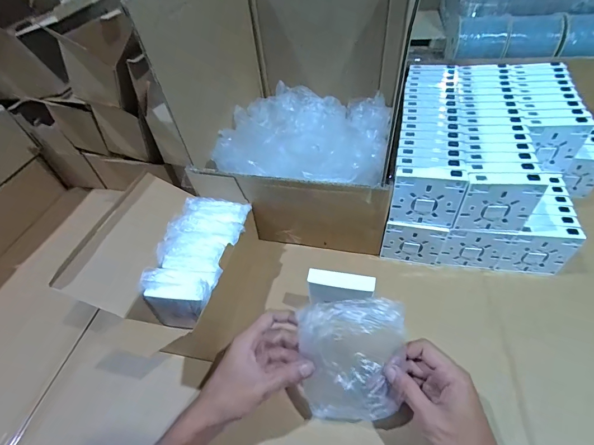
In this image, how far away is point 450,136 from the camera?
17.88 inches

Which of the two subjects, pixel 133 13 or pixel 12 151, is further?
pixel 12 151

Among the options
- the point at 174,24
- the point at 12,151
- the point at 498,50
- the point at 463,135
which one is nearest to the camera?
the point at 174,24

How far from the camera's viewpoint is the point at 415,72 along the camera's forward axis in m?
0.587

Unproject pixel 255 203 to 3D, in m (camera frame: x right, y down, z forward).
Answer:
(-0.066, -0.031, 0.509)

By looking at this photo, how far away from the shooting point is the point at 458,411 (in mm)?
302

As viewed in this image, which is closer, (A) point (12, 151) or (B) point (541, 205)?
(B) point (541, 205)

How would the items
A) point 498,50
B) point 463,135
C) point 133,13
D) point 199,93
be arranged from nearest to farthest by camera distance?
point 133,13, point 463,135, point 199,93, point 498,50

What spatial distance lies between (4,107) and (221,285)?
514 mm

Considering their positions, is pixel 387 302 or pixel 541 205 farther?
pixel 541 205

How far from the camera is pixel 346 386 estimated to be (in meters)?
0.347

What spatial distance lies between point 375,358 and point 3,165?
70.0 cm

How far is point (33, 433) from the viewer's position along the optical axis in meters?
0.398

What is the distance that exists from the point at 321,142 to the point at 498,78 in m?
0.315

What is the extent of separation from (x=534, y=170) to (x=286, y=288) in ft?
1.214

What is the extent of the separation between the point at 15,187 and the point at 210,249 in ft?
1.513

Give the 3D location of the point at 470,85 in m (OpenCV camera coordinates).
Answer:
(0.293, -0.230, 0.539)

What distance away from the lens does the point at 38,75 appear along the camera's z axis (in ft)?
1.920

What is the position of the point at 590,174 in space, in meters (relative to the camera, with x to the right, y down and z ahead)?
(0.503, -0.082, 0.547)

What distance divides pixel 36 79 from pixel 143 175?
0.318m

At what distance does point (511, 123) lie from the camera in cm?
46.2

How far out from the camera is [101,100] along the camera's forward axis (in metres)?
0.535

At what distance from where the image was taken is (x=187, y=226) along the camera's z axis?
46.4 cm
